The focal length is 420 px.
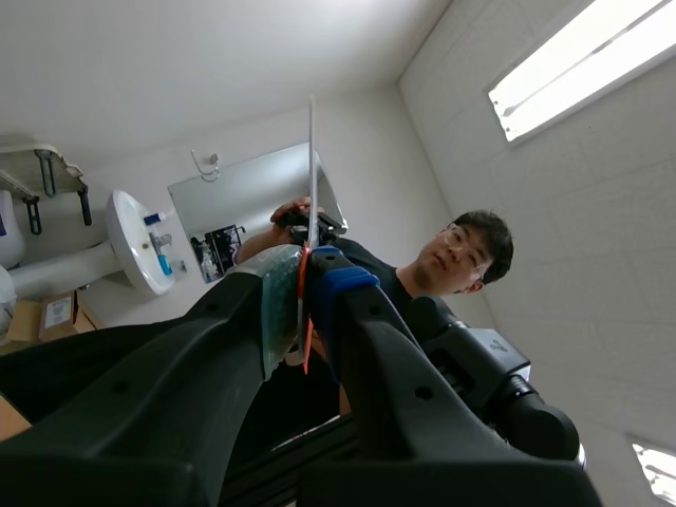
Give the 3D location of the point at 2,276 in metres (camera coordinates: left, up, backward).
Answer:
(1.471, -0.109, -1.753)

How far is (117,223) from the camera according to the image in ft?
5.995

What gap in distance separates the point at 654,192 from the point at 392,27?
4.033ft

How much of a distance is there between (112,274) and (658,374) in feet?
8.074

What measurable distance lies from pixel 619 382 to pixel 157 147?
2.486 metres

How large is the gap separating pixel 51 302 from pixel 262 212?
3.829 feet

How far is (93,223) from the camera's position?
212.6 centimetres

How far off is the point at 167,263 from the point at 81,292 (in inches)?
16.39

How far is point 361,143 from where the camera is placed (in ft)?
7.887

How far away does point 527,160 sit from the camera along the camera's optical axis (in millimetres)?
1731

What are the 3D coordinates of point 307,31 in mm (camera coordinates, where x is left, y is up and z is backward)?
(147, 882, -1645)

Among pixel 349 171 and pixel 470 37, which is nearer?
pixel 470 37

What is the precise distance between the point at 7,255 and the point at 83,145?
600 millimetres

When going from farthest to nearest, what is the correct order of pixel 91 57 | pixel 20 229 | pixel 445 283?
pixel 20 229 → pixel 91 57 → pixel 445 283

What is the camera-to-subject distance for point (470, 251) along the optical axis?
0.915m

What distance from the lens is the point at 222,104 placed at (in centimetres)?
198.1

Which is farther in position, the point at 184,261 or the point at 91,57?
the point at 184,261

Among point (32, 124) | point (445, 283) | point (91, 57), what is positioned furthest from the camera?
point (32, 124)

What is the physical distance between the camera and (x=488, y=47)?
1.664m

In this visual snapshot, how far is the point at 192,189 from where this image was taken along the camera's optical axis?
2.355m

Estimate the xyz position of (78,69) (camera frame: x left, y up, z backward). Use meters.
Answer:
(0.920, 0.630, -1.411)

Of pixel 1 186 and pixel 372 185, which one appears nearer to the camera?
pixel 1 186

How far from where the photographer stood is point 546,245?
1837mm
